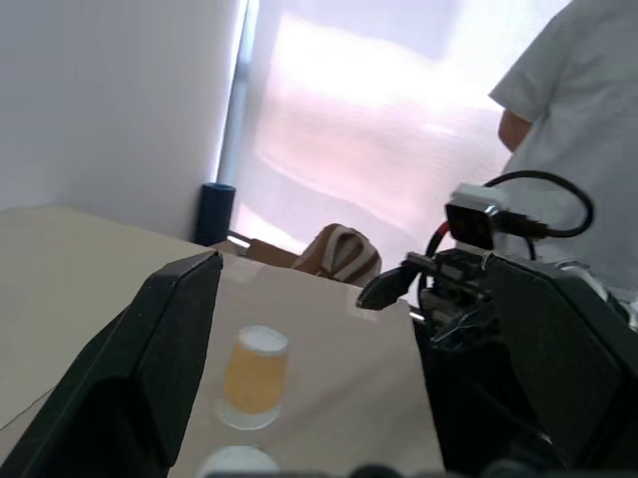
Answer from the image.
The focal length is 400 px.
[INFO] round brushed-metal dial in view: Nope.
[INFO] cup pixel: column 253, row 376
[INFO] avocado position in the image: Not in the image.
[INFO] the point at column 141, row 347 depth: 6.3 centimeters.
